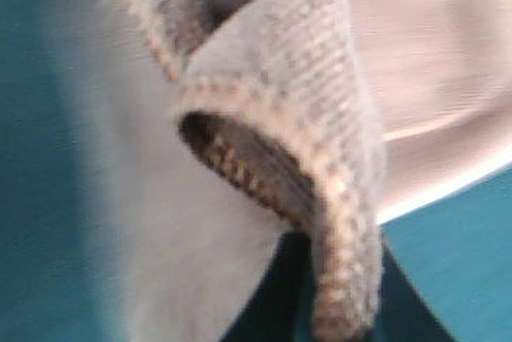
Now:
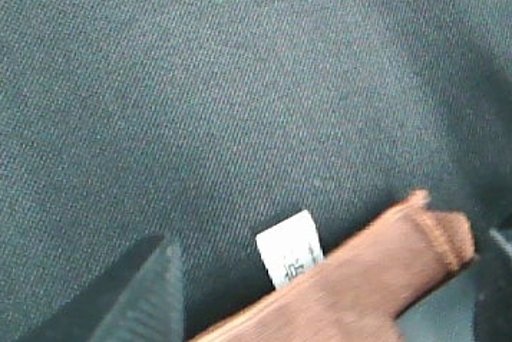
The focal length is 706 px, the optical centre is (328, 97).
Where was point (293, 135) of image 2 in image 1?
out of view
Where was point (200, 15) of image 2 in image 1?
out of view
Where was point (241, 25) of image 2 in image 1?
out of view
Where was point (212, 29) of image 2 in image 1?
out of view
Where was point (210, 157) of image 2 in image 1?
out of view
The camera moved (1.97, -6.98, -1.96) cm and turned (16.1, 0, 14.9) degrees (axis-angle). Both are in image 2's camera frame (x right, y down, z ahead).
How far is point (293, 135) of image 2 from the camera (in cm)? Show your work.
Match in image 1: out of view, so can't triangulate
Estimated depth ≈ 33.3 cm
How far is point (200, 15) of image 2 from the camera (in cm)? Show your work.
Match in image 1: out of view, so can't triangulate
Estimated depth ≈ 33.8 cm
